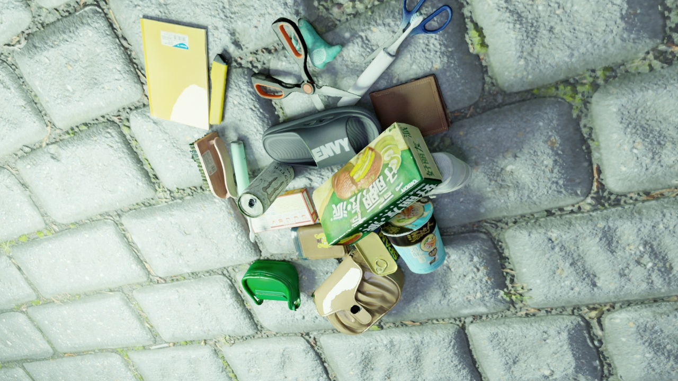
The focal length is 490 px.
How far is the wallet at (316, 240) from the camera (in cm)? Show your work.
Edges: (296, 250), (348, 248)
Physical size across the view ≈ 11.4 cm
Size in pixels = √((348 − 296)² + (250 − 248)²) = 52 px
Distance = focal length × physical size / size in pixels = 490 × 11.4 / 52 = 107.4 cm
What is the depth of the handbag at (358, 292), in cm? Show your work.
Edges: (398, 267), (340, 331)
Physical size across the view ≈ 18.8 cm
Size in pixels = √((398 − 340)² + (331 − 267)²) = 86 px
Distance = focal length × physical size / size in pixels = 490 × 18.8 / 86 = 107.1 cm
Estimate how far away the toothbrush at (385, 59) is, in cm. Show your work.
Edges: (419, 12), (346, 105)
Physical size across the view ≈ 20.0 cm
Size in pixels = √((419 − 346)² + (105 − 12)²) = 118 px
Distance = focal length × physical size / size in pixels = 490 × 20.0 / 118 = 83.1 cm
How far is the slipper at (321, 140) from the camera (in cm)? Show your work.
Edges: (269, 156), (379, 123)
Physical size across the view ≈ 21.1 cm
Size in pixels = √((379 − 269)² + (156 − 123)²) = 115 px
Distance = focal length × physical size / size in pixels = 490 × 21.1 / 115 = 89.9 cm
